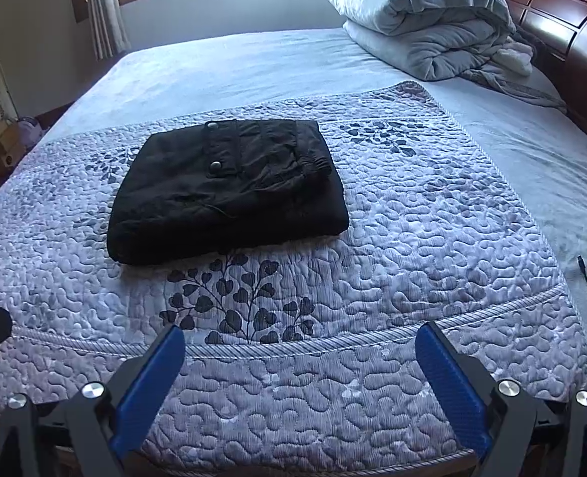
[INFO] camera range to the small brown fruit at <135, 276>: small brown fruit not found
